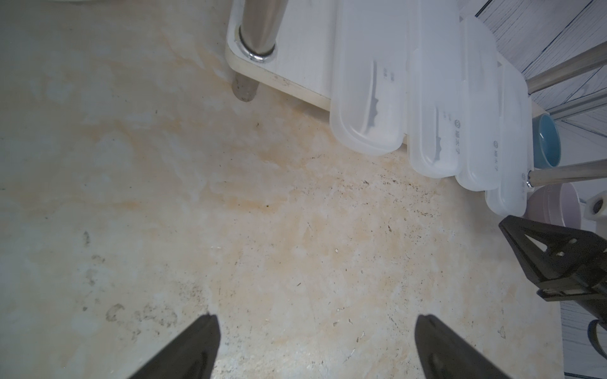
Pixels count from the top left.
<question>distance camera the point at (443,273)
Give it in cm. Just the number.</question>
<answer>33.5</answer>
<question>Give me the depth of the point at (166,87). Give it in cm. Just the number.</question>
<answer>18.7</answer>
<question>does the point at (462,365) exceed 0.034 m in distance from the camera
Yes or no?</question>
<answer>Yes.</answer>
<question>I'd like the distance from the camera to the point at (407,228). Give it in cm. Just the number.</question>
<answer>30.8</answer>
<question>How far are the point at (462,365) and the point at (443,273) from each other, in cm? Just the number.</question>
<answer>32.4</answer>
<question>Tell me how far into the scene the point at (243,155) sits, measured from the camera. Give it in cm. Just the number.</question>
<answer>21.2</answer>
